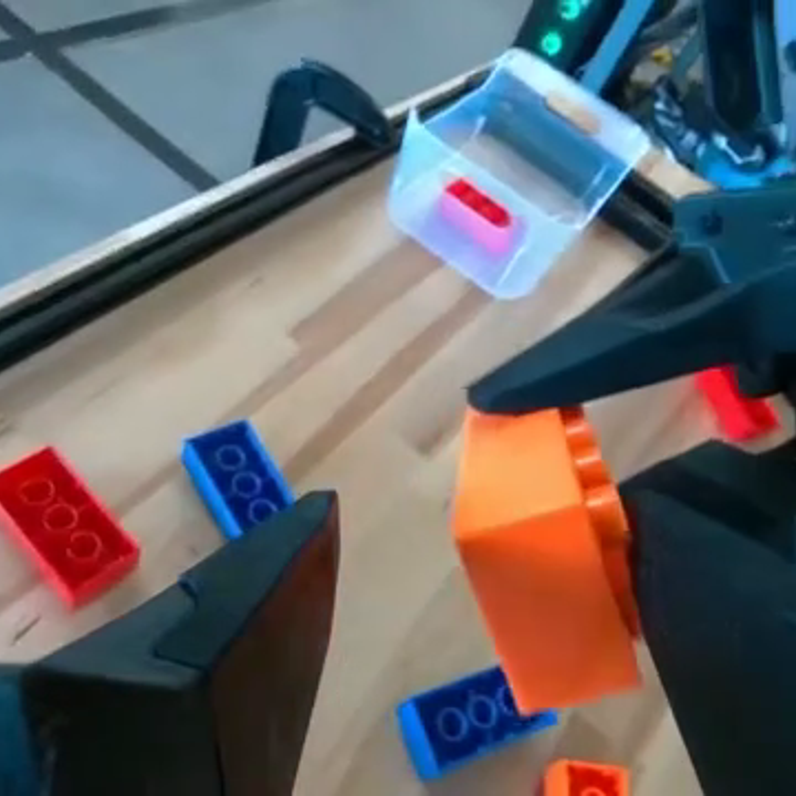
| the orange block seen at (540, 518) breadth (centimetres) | 2.5 |
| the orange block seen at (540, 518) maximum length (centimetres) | 5.5 |
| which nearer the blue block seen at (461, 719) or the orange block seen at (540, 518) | orange block |
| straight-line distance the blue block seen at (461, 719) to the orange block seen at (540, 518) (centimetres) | 23.5 |
